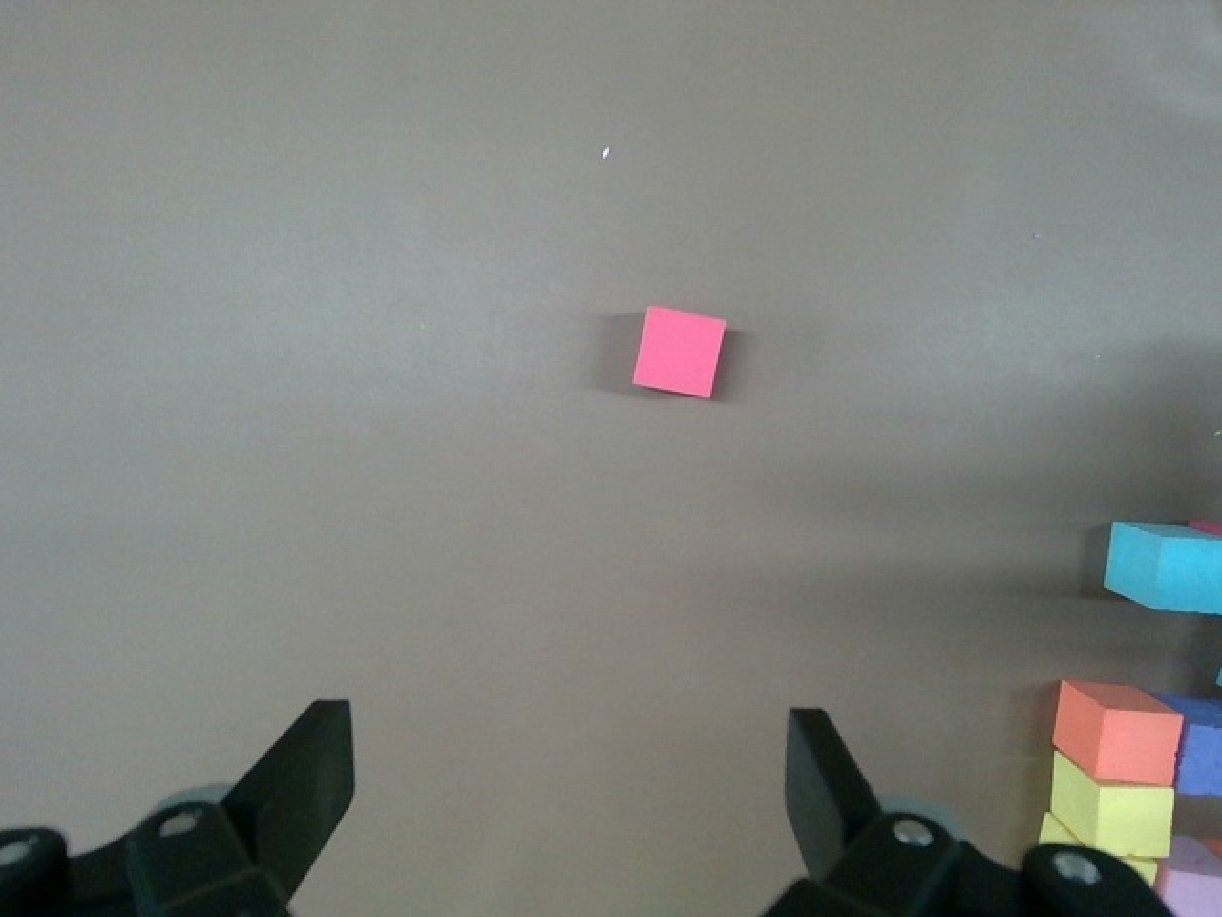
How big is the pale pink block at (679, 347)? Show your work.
Real size ≈ 5.9 cm
Edges: (671, 390), (687, 313)
Size in pixels = √((687 - 671)² + (390 - 313)²) = 79 px
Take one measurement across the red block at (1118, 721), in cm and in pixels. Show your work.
Real size ≈ 7.9 cm
Edges: (1112, 780), (1123, 687)
Size in pixels = √((1123 - 1112)² + (780 - 687)²) = 94 px
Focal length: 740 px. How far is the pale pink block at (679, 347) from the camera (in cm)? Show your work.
Distance = focal length · real size / size in pixels = 740 · 5.9 / 79 = 55.3 cm
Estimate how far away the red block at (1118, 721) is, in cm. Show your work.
Distance = focal length · real size / size in pixels = 740 · 7.9 / 94 = 62.2 cm
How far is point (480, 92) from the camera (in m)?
0.60
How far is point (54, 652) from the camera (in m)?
0.66
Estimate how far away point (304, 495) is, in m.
0.64
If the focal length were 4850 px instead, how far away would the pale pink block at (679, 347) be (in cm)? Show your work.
Distance = focal length · real size / size in pixels = 4850 · 5.9 / 79 = 362.2 cm
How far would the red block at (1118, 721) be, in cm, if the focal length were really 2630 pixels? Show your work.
Distance = focal length · real size / size in pixels = 2630 · 7.9 / 94 = 221.0 cm
